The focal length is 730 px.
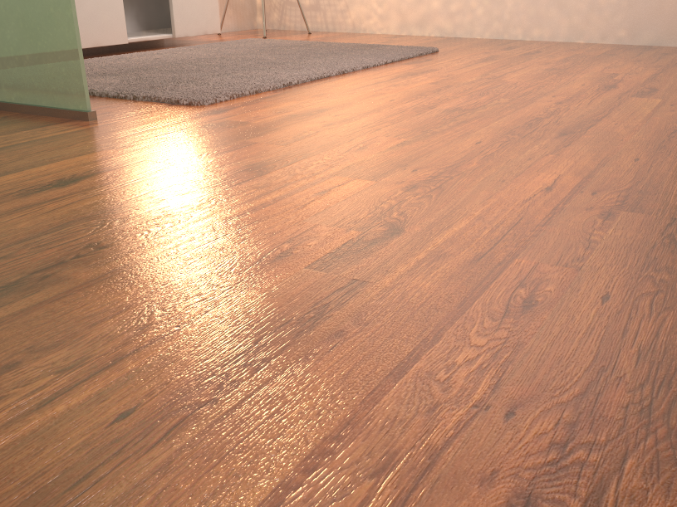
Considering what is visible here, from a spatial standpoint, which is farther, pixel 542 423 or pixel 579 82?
pixel 579 82

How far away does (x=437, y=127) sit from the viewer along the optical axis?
2.15m

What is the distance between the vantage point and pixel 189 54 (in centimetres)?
386

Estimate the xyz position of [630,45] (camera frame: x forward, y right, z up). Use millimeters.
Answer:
(4483, 1768, 1255)

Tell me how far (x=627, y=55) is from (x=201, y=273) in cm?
352

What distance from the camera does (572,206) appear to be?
141 cm

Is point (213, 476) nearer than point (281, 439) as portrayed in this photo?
Yes

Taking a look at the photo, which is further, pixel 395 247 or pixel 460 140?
pixel 460 140

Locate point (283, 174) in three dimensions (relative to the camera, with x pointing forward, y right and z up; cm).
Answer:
(165, -12, 17)

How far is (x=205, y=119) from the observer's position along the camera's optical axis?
2.27m

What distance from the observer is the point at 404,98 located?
2.64 metres

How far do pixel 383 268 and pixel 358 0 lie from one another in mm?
4566

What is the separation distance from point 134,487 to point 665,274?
0.82 m

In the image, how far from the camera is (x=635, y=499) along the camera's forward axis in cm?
61

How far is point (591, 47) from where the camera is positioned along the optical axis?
435 cm

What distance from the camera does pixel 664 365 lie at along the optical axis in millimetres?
826

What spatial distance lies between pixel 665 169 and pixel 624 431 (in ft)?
3.72

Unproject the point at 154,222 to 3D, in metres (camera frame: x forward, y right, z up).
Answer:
(1.34, -0.33, 0.05)

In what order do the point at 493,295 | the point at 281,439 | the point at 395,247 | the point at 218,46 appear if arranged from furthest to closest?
the point at 218,46, the point at 395,247, the point at 493,295, the point at 281,439

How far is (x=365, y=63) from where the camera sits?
3461mm

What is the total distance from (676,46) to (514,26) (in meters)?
1.00

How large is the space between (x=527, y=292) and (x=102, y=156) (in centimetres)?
120

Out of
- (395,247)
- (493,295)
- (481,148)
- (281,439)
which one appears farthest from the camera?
(481,148)
